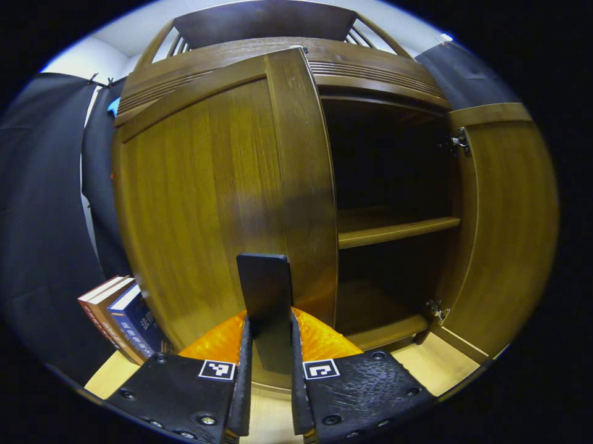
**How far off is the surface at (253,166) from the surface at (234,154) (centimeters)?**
1.9 centimeters

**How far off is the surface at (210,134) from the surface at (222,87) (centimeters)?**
5.1 centimeters

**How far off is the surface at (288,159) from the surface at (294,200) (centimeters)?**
3.3 centimeters

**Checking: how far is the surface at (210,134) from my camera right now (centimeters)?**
13.4 centimeters

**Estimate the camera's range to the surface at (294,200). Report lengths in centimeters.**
13.8 centimeters

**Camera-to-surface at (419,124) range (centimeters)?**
29.2 centimeters

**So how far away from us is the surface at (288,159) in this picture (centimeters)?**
13.1 centimeters

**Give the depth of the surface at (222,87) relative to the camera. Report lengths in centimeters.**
11.9 centimeters

